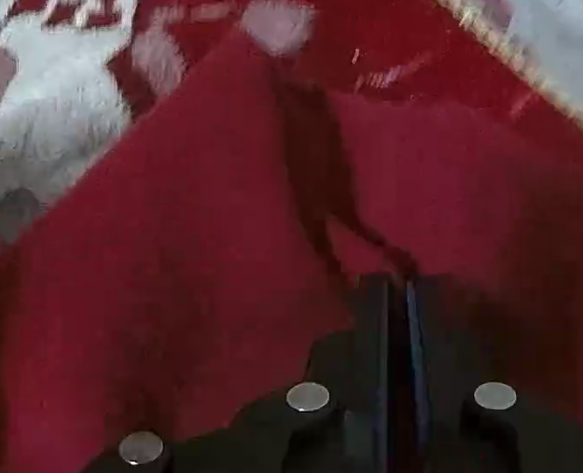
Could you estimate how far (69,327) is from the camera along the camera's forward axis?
0.120 m

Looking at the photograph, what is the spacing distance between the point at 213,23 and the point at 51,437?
15.3 centimetres

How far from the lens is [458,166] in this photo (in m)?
0.136

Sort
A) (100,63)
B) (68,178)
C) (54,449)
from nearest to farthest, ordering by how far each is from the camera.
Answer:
(54,449), (68,178), (100,63)

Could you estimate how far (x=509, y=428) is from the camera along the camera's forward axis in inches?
2.76

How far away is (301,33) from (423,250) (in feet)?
0.341

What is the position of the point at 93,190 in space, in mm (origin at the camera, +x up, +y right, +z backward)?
(10, -52, -132)

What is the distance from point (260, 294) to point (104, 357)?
0.041m

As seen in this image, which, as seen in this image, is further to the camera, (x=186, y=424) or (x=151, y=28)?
(x=151, y=28)

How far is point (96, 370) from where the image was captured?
11.7 cm

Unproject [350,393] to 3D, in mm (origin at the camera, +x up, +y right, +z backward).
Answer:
(-26, 9, -85)

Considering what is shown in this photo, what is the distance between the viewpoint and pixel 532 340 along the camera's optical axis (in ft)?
0.383

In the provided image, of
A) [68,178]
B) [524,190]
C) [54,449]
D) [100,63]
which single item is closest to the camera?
[54,449]

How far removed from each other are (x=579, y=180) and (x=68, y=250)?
137mm

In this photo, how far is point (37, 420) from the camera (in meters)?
0.113

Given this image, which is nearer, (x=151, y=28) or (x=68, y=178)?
(x=68, y=178)

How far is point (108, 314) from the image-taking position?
0.121 m

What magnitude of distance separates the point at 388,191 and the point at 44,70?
0.529ft

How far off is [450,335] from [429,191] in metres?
0.052

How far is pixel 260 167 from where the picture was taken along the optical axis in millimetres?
139

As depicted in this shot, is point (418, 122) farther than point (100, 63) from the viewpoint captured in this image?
No

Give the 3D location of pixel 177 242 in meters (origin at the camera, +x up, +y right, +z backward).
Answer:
(-0.002, -0.028, -0.130)

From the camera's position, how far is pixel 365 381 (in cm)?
8.7
